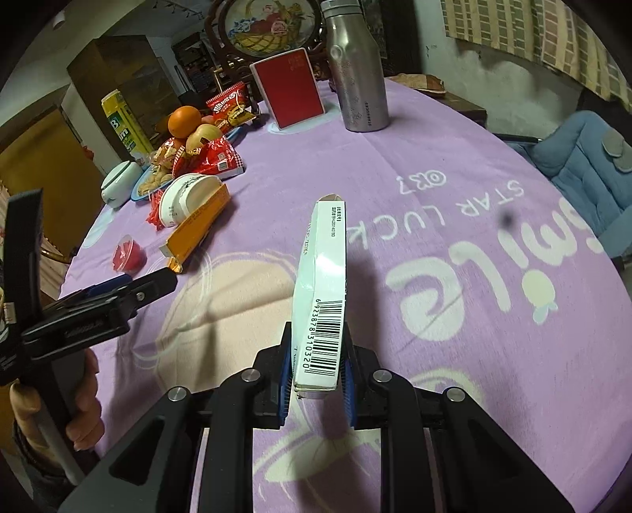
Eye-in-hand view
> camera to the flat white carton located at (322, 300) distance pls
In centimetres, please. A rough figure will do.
The camera is 10 cm from the flat white carton located at (322, 300).
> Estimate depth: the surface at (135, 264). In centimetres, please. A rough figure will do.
Somewhere near 27 cm.
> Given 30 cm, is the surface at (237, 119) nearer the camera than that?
no
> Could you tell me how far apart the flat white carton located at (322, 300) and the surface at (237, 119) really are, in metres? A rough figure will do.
I'd say 0.47 m.
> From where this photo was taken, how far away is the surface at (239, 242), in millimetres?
I'd say 235 mm.
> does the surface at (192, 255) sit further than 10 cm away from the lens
yes
